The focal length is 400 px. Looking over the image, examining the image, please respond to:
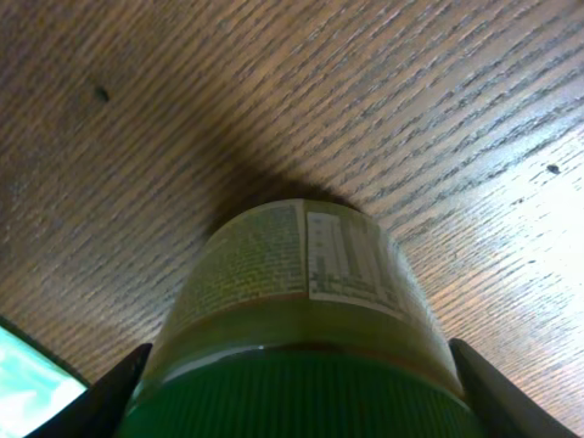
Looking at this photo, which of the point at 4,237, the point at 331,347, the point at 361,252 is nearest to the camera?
the point at 331,347

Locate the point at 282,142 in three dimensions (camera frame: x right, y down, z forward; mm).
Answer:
(-2, -20, 106)

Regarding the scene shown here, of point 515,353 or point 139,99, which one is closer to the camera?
point 139,99

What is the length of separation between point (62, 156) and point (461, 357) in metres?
0.112

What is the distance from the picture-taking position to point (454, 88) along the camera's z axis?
0.098 metres

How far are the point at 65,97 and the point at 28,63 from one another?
0.43 inches

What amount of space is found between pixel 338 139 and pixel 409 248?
0.132ft

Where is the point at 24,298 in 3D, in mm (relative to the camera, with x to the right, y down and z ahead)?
(-87, 26, 130)

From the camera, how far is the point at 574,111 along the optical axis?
9.9 centimetres

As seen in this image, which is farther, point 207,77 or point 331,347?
point 207,77

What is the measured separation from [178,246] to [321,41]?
7.1cm

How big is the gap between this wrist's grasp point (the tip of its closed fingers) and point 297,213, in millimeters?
37

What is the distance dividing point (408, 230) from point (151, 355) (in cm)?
7.6

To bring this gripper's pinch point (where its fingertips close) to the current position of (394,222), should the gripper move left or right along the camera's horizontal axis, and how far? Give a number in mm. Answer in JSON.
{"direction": "right", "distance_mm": 27}

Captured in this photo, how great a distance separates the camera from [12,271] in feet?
0.414

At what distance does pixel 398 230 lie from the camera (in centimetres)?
11.5

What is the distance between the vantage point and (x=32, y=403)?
0.130 meters

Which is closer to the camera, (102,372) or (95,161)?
(95,161)

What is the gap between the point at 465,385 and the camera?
71 millimetres

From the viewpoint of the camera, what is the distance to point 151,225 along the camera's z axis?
118 mm

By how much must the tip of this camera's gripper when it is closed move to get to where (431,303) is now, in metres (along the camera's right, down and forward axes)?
(0.042, -0.007, 0.031)

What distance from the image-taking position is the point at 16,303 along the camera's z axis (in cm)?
13.1

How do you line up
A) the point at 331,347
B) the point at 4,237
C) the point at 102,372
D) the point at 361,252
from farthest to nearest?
1. the point at 102,372
2. the point at 4,237
3. the point at 361,252
4. the point at 331,347

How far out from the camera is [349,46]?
0.095 meters

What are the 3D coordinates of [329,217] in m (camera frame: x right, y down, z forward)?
(0.010, 0.000, 0.102)

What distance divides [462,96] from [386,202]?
0.034m

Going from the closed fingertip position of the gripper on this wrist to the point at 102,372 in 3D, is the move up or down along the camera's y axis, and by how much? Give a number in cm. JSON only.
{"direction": "down", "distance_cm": 2.1}
